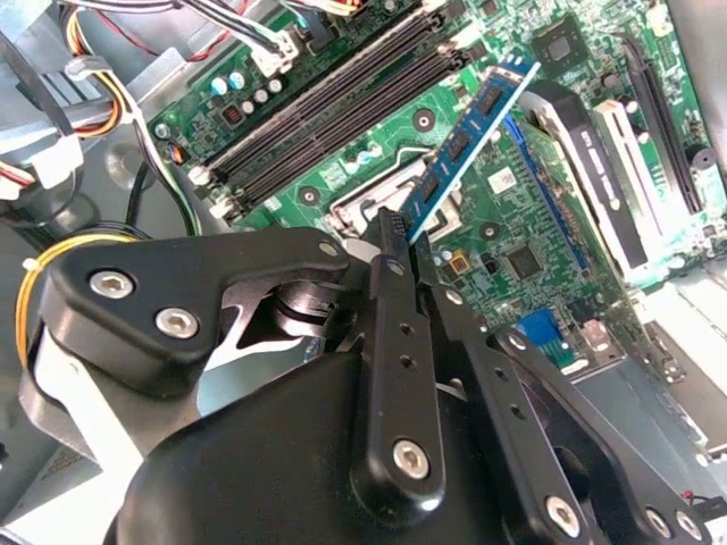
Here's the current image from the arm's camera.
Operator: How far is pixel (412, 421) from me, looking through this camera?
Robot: 7.3 centimetres
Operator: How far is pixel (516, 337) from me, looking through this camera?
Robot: 12.4 centimetres
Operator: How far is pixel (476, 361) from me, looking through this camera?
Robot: 9.6 centimetres
